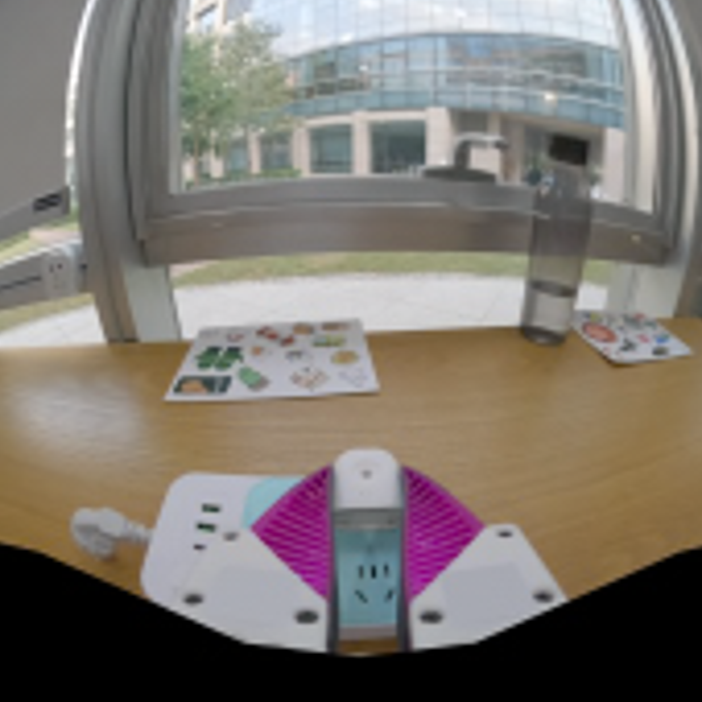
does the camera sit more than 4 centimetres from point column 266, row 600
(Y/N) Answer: Y
